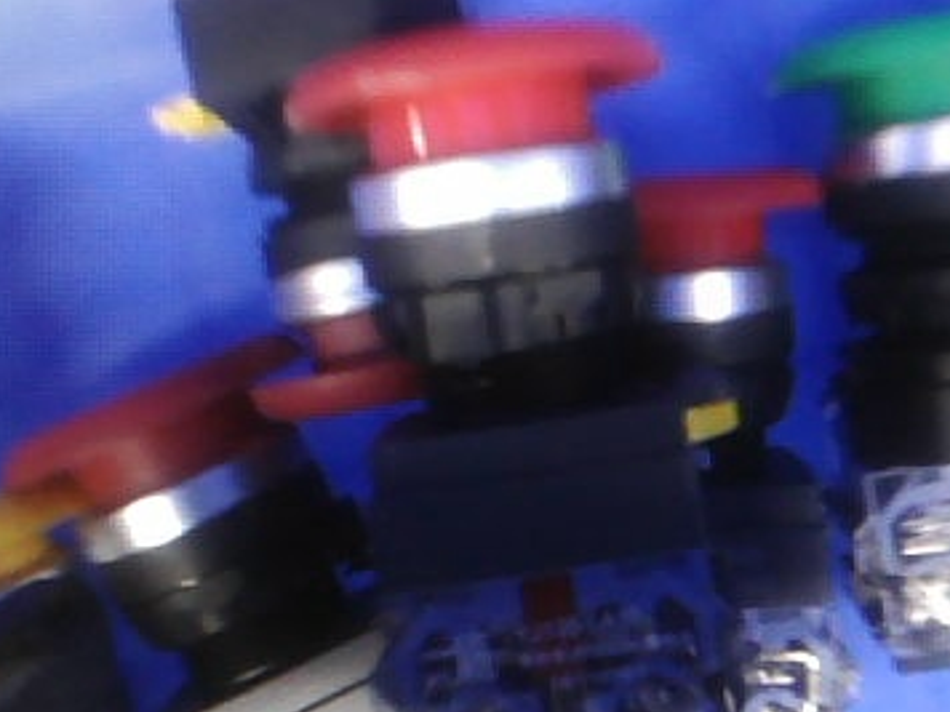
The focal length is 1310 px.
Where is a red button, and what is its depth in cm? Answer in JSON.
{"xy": [454, 89], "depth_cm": 12.7}
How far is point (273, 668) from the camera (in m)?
0.160
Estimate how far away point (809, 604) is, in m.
0.158
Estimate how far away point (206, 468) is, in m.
0.155
